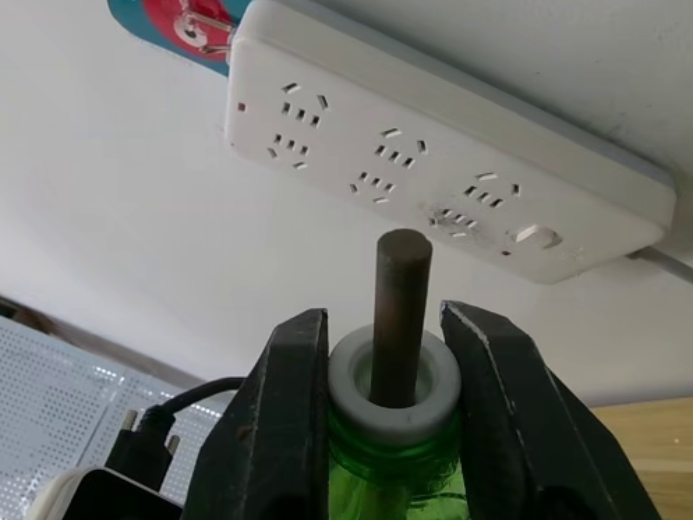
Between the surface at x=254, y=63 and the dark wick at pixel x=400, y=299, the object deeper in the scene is the surface at x=254, y=63.
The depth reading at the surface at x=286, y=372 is 7.6 cm.
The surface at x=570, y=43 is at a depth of 16.4 cm.
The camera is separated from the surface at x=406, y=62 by 17.4 cm.
